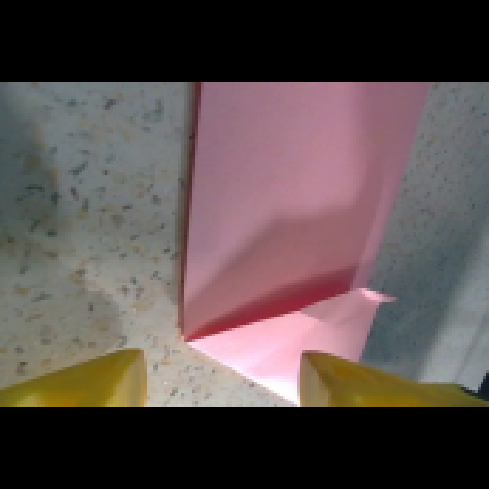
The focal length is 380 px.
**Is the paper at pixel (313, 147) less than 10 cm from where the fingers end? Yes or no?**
Yes.

